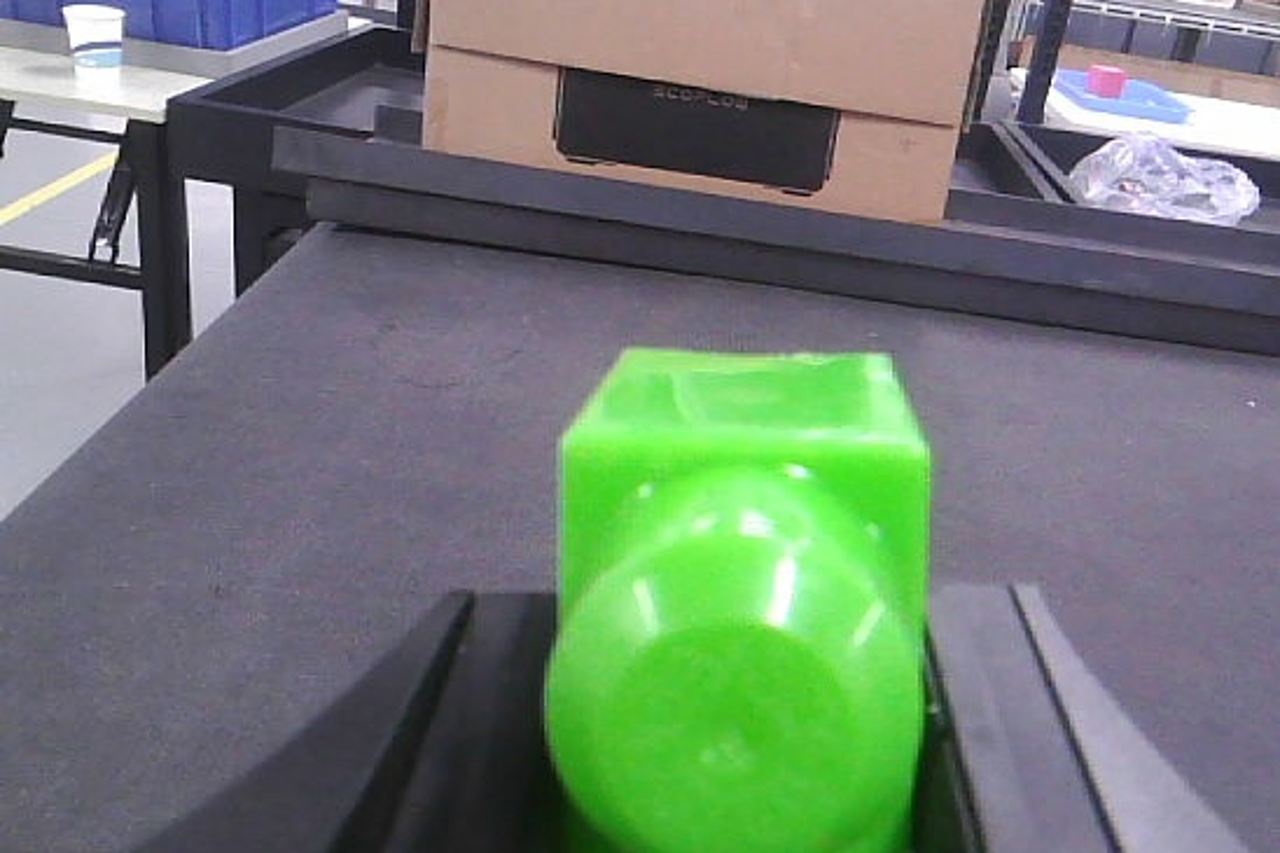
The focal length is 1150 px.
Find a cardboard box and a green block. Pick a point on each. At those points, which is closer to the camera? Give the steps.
Cardboard box: at (704, 50), depth: about 94.6 cm
Green block: at (741, 526), depth: about 8.5 cm
Compare the depths: 8.5 < 94.6
Answer: green block
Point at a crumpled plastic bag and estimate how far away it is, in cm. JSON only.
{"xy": [1159, 181], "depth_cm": 165.9}
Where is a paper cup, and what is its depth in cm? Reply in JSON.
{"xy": [94, 31], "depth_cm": 138.9}
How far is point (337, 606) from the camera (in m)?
0.551
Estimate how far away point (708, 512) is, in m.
0.087
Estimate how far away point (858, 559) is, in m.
0.088
